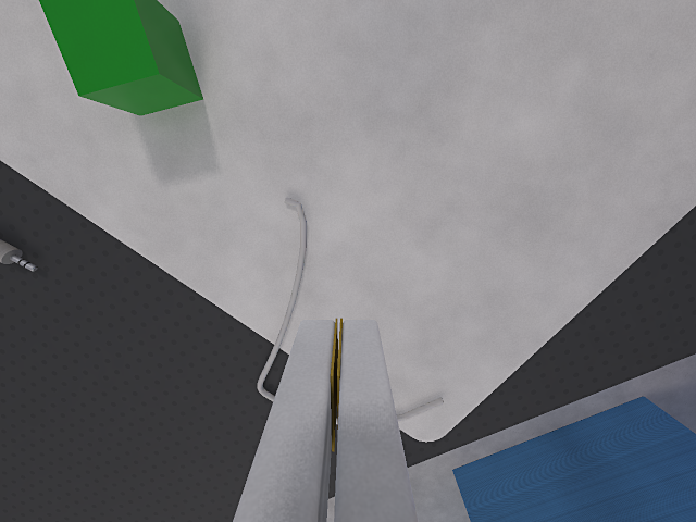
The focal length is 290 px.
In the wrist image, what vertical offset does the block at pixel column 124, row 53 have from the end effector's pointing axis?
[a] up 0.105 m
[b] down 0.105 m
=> [a] up 0.105 m
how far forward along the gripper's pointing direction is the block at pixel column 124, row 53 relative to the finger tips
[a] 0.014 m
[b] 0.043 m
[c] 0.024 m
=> [b] 0.043 m
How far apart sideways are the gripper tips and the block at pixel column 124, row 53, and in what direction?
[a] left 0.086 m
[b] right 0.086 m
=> [a] left 0.086 m
